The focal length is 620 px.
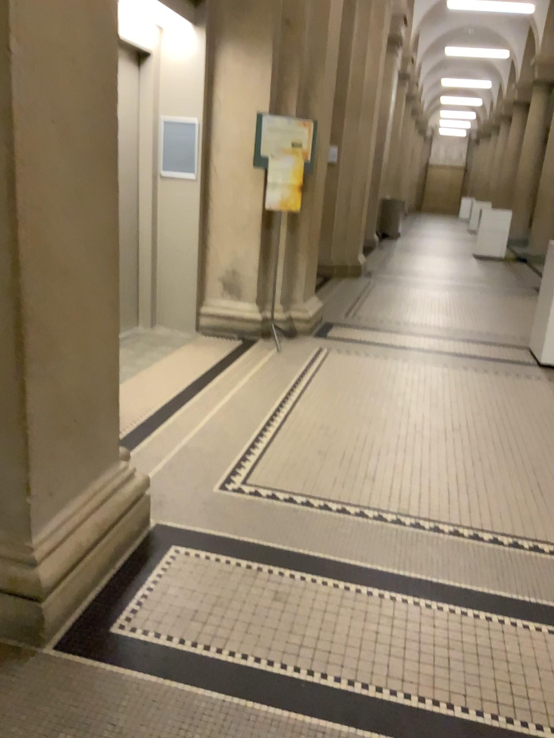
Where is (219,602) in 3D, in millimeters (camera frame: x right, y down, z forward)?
(-197, 788, 2057)

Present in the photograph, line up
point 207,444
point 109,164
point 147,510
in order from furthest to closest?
point 207,444
point 147,510
point 109,164

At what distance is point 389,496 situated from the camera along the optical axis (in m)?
2.85

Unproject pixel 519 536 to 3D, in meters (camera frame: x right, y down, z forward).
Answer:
(1.00, 0.70, 2.55)

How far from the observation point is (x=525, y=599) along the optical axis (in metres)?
2.18

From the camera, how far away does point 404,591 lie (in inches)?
86.1

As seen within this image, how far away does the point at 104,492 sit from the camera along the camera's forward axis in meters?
2.18

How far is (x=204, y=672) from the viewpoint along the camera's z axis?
1.76m

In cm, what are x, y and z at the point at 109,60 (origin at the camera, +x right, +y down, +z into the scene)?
(-51, -93, 187)

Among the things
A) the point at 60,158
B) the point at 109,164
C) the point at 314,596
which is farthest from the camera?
the point at 314,596

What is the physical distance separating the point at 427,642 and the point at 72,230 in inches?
65.9

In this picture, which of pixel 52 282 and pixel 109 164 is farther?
pixel 109 164

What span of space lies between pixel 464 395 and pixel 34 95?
3422 mm

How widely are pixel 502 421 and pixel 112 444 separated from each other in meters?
2.55

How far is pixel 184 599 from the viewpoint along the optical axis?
81.0 inches

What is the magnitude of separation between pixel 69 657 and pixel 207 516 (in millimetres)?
875

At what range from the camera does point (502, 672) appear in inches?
72.9

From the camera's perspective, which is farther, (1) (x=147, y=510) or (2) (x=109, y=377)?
(1) (x=147, y=510)

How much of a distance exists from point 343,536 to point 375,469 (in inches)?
25.7

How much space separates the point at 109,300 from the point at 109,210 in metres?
0.30

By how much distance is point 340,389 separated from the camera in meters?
4.20

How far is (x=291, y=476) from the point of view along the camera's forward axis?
2.96 meters

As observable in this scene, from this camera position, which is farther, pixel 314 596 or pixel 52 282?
pixel 314 596
